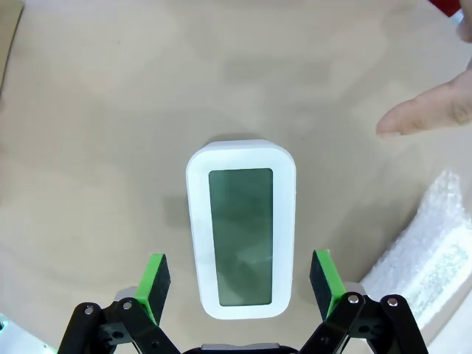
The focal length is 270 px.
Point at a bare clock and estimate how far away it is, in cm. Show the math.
Location: (240, 228)
Edges: (191, 229), (293, 229)
Apparent size = 293 - 191 = 102 px
Physical size ≈ 6.9 cm
Depth = focal length · physical size / apparent size = 270 · 6.9 / 102 = 18.3 cm
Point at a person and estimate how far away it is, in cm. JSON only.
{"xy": [435, 114], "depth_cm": 19.5}
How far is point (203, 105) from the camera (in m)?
0.200
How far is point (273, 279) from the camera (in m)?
0.190
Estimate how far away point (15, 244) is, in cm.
24.2
